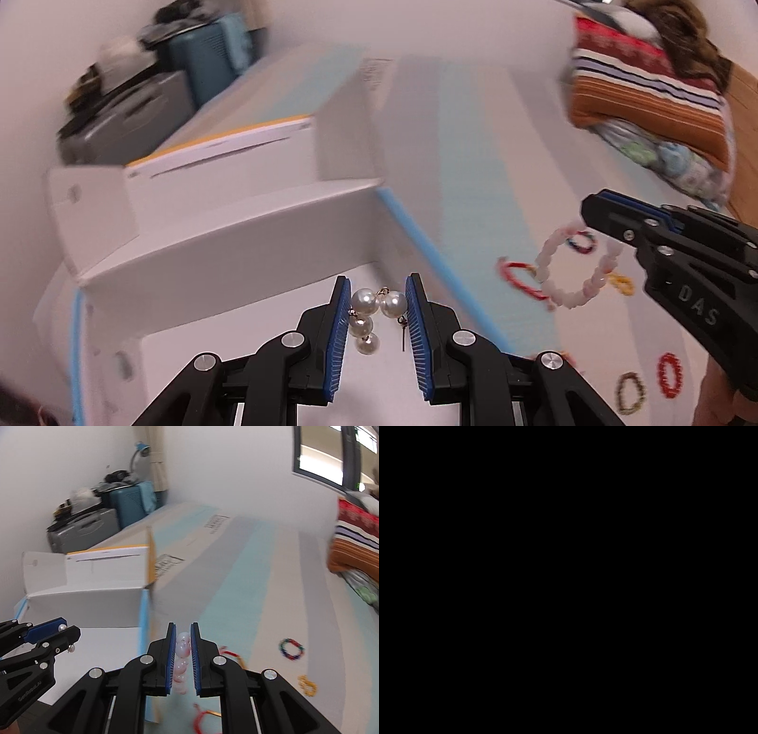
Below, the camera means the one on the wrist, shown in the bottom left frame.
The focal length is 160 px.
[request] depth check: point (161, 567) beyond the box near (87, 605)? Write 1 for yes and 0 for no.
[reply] 1
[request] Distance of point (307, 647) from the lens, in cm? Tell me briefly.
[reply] Measured from the camera, point (307, 647) is 31.1 cm away.
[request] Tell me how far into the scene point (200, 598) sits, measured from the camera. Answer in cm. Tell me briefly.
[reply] The distance from the camera to point (200, 598) is 45.7 cm.
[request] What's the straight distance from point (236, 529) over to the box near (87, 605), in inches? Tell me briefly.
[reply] The distance of point (236, 529) from the box near (87, 605) is about 33.3 in.
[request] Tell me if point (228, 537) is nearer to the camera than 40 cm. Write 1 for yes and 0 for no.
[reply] 0
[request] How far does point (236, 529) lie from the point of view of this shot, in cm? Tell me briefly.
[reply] The range from the camera to point (236, 529) is 89.5 cm.
